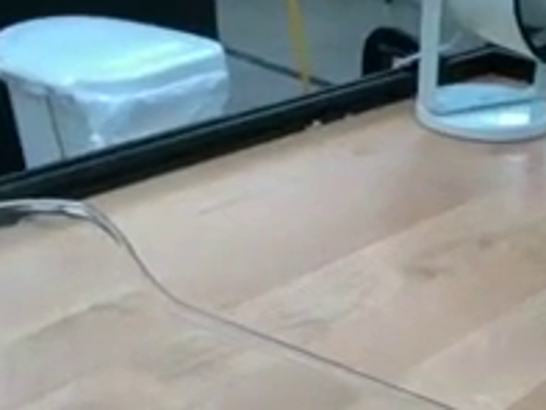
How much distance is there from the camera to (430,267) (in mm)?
476

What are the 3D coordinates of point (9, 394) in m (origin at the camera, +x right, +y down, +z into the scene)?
(-0.109, 0.081, 0.391)

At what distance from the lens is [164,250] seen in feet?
1.665

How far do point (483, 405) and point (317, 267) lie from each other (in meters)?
0.144

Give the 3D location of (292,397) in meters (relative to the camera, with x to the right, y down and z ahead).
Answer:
(0.009, 0.082, 0.378)

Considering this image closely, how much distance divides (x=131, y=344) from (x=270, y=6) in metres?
3.846

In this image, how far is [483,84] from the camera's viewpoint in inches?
27.77

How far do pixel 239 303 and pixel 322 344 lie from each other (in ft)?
0.185

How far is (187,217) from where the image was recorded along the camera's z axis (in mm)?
545

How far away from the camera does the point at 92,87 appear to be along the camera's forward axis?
67.35 inches

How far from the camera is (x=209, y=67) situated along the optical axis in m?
1.790

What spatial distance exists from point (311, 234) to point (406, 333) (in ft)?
0.384

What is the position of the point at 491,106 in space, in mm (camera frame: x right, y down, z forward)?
(166, -74, 673)

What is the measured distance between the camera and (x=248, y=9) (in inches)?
159.69

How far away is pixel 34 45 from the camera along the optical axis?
74.75 inches

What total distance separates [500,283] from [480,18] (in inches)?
8.53

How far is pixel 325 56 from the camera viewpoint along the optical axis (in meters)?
3.544

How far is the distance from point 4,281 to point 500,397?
0.261m

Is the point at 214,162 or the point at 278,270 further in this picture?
the point at 214,162
